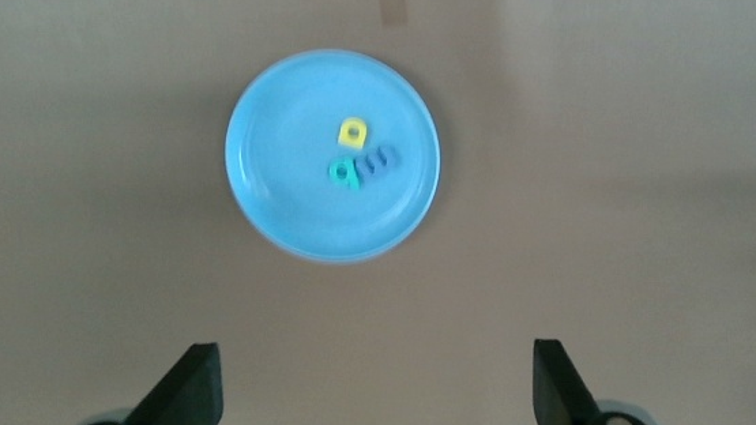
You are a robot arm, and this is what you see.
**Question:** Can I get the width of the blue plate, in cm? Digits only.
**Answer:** 19.7

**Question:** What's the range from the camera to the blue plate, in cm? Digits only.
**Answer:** 51.5

